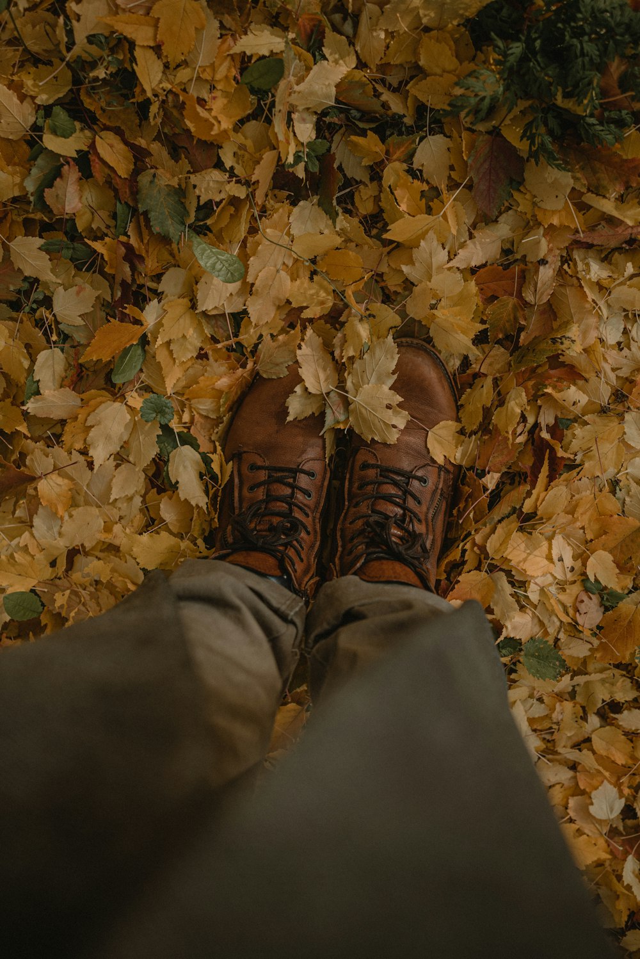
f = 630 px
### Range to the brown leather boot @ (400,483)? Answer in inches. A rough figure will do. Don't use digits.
twenty-four inches

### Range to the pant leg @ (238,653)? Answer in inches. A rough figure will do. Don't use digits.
seventeen inches

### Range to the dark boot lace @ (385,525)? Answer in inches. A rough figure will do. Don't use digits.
twenty-three inches

